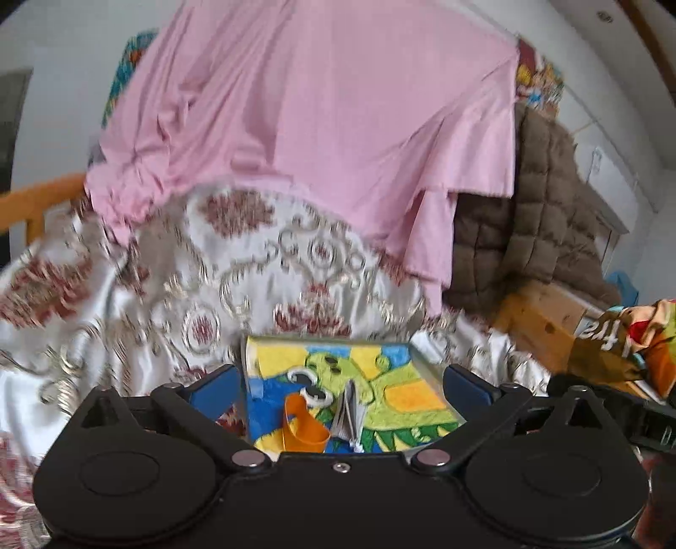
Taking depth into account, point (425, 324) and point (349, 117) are 69.9 cm apart.
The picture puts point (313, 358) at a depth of 55.6 cm.
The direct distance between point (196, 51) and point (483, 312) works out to 120.2 cm.
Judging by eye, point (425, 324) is 73.5 cm from the camera.
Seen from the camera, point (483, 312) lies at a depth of 81.4 cm.
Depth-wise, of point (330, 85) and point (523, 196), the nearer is point (523, 196).
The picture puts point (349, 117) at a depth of 92.7 cm.
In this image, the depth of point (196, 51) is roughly 72.1 cm.
